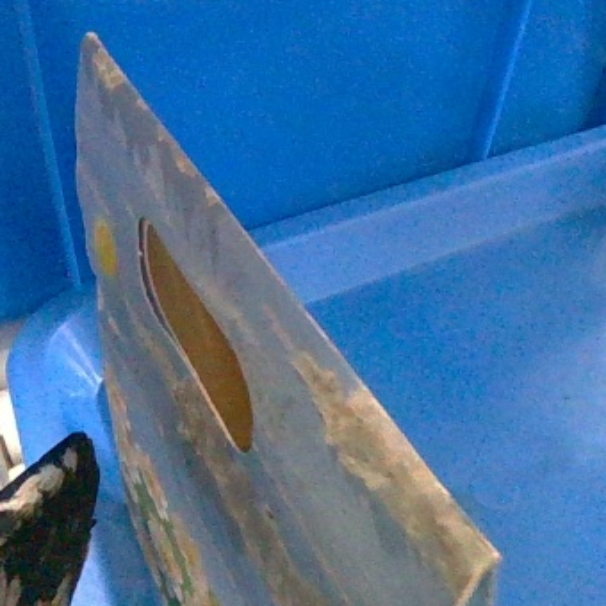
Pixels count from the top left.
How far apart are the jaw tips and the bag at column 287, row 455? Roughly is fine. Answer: The fingertips are 2 centimeters from the bag at column 287, row 455.
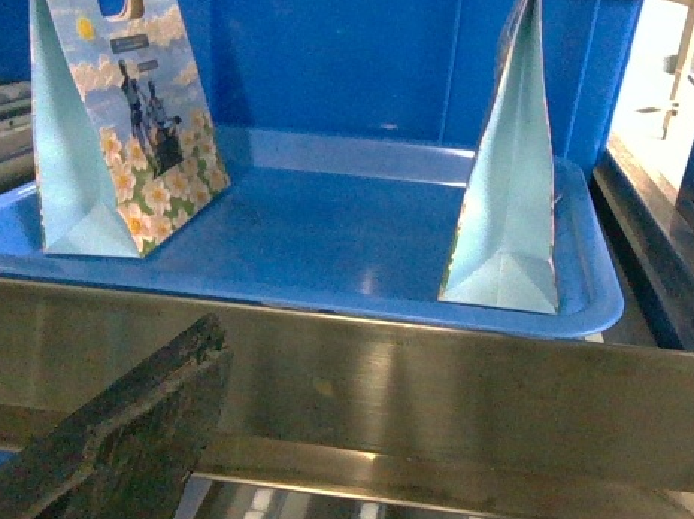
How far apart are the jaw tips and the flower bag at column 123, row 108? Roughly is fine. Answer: The fingertips are 29 centimeters from the flower bag at column 123, row 108.
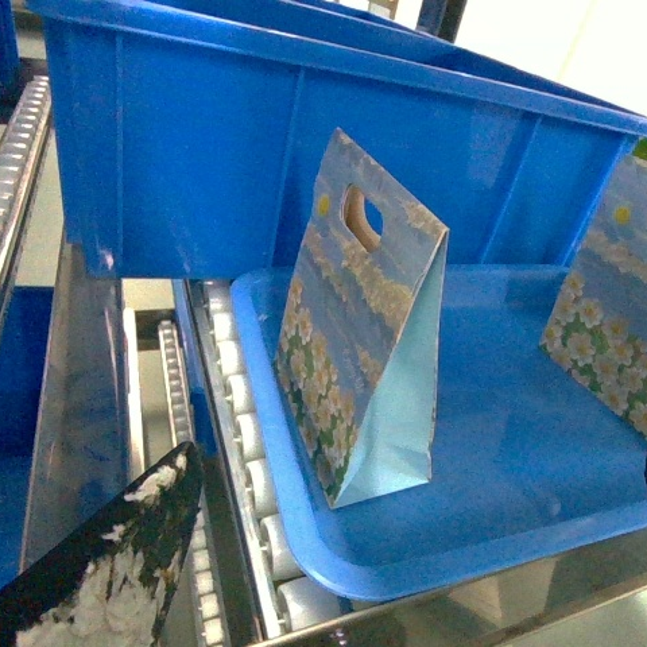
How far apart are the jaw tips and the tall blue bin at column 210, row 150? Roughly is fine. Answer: The fingertips are 30 centimeters from the tall blue bin at column 210, row 150.
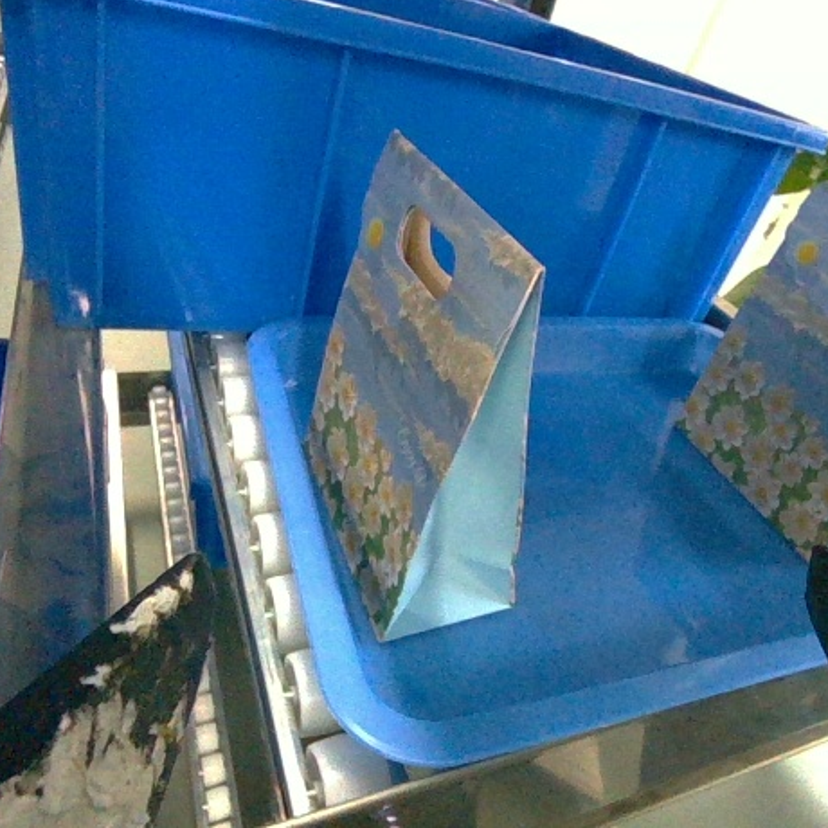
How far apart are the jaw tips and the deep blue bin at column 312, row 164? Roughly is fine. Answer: The fingertips are 31 centimeters from the deep blue bin at column 312, row 164.
